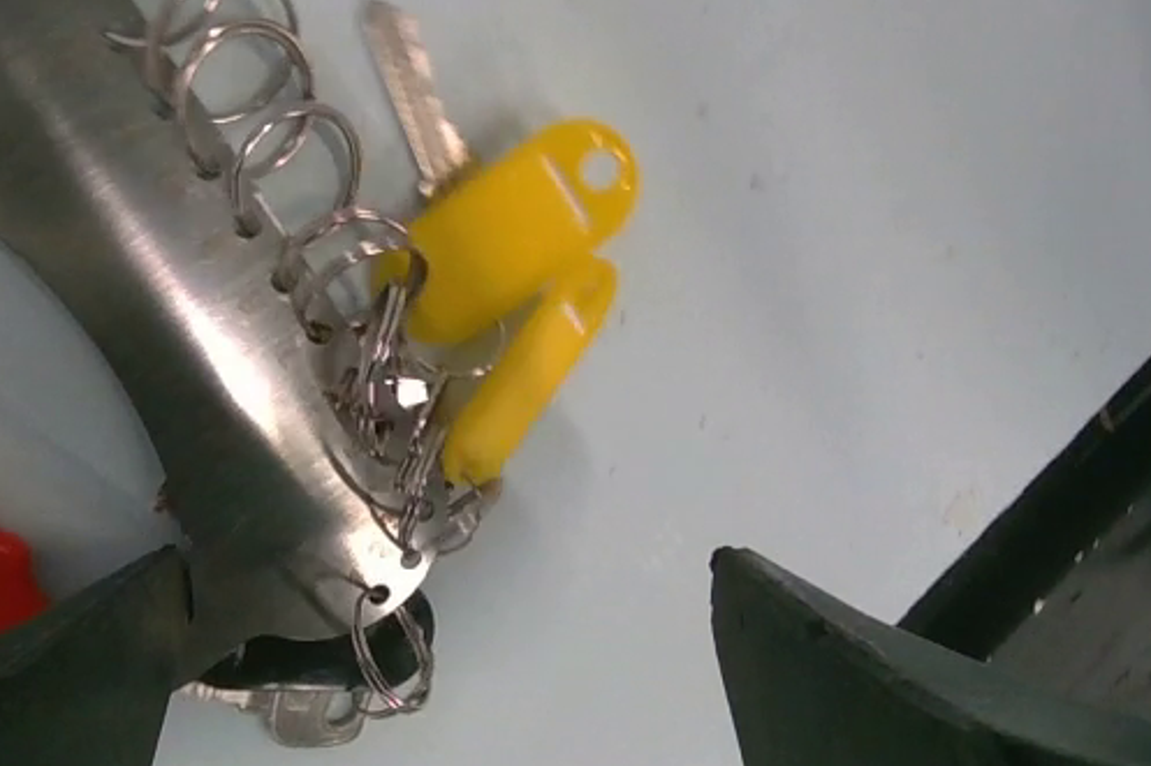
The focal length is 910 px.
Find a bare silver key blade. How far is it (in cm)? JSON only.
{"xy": [441, 156], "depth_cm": 15.3}
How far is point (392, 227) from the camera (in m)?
0.15
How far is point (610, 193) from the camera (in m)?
0.15
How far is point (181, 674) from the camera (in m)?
0.15
